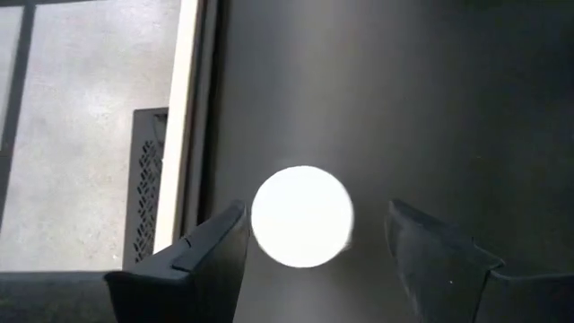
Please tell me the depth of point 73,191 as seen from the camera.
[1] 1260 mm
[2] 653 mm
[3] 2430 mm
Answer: 1
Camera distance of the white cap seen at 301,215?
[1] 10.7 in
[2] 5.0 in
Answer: 2
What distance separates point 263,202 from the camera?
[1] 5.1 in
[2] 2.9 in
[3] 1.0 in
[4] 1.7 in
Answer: 1
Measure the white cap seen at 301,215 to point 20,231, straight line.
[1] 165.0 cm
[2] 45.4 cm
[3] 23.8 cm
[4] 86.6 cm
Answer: 1
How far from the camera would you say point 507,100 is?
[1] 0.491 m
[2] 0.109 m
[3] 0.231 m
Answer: 3
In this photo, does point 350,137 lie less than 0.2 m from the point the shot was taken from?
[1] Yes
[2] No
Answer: 2
